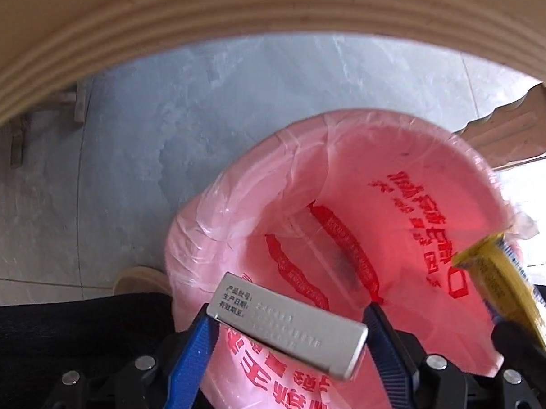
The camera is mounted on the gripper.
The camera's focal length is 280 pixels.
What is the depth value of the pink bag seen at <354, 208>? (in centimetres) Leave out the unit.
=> 35.5
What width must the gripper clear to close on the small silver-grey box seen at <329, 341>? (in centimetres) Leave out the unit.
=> 1.9
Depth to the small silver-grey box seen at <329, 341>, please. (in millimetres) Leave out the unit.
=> 87
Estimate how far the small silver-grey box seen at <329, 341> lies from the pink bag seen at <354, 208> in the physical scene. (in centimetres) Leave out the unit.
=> 28.7
